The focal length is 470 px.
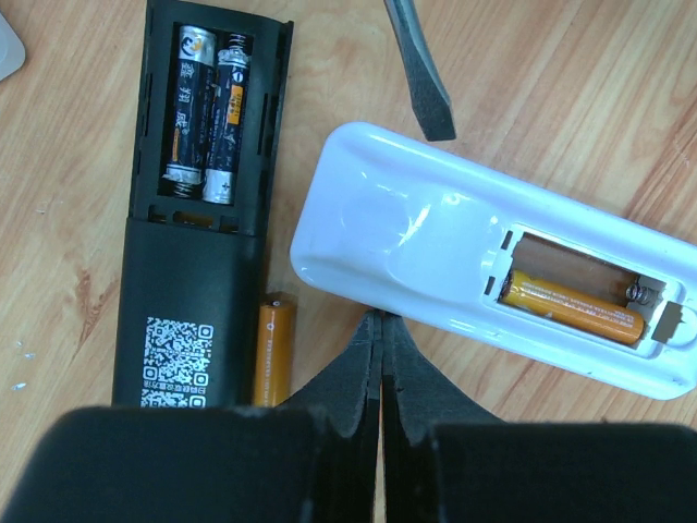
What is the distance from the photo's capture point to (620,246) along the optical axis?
128 mm

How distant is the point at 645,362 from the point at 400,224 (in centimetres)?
8.3

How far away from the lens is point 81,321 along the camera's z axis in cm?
15.4

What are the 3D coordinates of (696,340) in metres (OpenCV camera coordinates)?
(0.103, 0.023, 0.130)

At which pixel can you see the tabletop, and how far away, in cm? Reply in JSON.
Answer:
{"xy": [571, 88], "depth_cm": 14.0}

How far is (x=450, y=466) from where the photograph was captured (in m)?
0.031

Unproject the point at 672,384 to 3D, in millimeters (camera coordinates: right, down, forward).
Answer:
(98, 37, 134)

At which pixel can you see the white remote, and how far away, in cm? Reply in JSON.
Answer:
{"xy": [428, 233], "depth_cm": 12.7}

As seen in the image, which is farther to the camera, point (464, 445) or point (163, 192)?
point (163, 192)

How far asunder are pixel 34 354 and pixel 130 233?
2.26 inches

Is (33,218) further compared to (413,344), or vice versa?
(33,218)

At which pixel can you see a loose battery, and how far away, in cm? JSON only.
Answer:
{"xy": [273, 350], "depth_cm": 14.5}

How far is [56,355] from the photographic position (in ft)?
0.512

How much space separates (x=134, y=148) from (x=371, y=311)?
83 millimetres

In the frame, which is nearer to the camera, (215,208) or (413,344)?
(413,344)

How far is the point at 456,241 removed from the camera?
0.127 m

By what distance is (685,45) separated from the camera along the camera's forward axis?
137mm

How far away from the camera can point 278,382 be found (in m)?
0.148

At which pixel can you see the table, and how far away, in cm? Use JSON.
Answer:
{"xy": [15, 239], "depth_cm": 15.1}

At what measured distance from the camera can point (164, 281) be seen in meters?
0.136

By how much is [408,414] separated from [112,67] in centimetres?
13.2
